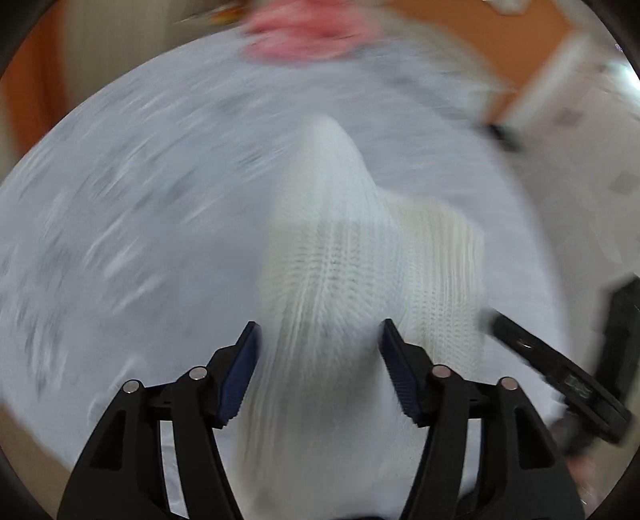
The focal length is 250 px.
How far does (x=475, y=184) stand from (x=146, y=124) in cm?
94.7

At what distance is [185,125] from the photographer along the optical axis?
36.5cm

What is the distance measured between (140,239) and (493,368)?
0.610m

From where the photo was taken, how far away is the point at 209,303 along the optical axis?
250 mm

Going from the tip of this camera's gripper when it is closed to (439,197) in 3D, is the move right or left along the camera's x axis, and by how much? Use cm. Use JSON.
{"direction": "right", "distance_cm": 29.0}

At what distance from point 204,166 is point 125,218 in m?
0.148

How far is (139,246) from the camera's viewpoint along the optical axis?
24.4 centimetres

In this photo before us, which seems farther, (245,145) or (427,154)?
(427,154)

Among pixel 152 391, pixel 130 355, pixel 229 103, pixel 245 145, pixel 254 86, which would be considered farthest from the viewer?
pixel 254 86

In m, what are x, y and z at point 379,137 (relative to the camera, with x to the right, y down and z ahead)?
(0.157, -0.317, 0.571)

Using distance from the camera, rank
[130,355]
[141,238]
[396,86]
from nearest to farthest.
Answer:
[130,355] → [141,238] → [396,86]

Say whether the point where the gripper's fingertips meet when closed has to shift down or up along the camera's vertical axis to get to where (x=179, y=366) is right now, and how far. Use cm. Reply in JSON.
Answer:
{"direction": "down", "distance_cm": 7.5}

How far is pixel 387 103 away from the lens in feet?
2.489

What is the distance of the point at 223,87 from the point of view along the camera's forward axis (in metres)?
0.469

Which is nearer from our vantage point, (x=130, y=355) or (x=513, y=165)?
(x=130, y=355)

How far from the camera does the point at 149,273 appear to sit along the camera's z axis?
23.6 centimetres

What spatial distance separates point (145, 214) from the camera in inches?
10.41

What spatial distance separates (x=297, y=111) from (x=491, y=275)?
0.595m

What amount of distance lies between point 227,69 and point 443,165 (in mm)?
718

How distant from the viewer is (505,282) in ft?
1.595

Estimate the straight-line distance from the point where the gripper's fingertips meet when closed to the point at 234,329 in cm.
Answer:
15.5

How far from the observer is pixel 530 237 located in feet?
2.432

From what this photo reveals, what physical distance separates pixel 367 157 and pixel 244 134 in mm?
261

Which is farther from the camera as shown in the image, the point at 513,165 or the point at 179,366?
the point at 513,165

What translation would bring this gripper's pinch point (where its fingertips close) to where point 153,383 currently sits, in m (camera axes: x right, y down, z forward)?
(-0.170, 0.093, 0.056)

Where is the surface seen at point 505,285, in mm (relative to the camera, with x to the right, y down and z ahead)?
(461, 64, 480)

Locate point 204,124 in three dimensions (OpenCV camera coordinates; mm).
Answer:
(-219, -257, 381)
